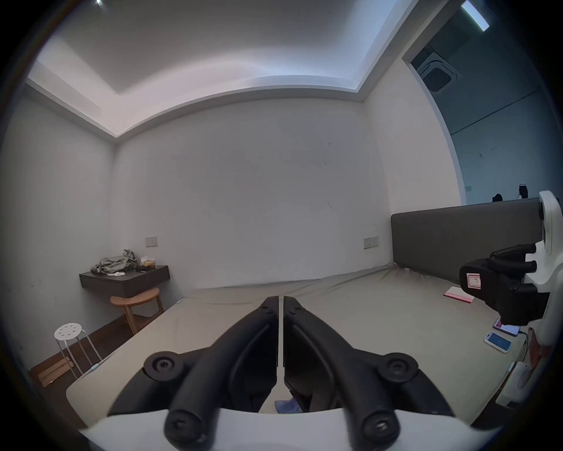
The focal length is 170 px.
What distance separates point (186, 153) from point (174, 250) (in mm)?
980

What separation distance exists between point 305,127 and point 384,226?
1268mm

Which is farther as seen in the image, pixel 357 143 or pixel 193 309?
pixel 357 143

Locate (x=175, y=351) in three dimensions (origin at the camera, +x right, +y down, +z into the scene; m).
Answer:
(-0.480, 0.564, 0.511)

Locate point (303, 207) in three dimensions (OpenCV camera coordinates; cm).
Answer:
(19.0, -16.3, 144.9)

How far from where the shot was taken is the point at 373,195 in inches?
58.40

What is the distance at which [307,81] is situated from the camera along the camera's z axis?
1.371 meters

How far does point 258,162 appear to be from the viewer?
1438 millimetres

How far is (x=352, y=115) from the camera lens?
149.3 centimetres

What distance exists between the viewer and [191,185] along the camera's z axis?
1.408 metres

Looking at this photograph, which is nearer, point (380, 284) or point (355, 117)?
point (380, 284)

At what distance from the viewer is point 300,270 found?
1.442 meters

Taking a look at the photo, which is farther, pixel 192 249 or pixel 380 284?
pixel 192 249

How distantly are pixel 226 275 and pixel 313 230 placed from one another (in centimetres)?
88.1

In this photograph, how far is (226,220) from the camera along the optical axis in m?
1.421

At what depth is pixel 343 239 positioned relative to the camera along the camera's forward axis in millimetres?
1463

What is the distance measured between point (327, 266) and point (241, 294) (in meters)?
0.784

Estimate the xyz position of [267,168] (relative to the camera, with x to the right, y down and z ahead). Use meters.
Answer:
(-0.132, -0.524, 1.440)

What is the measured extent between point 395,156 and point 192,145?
2.007 m

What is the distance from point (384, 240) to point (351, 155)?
0.912 metres

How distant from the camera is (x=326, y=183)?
146.2 cm
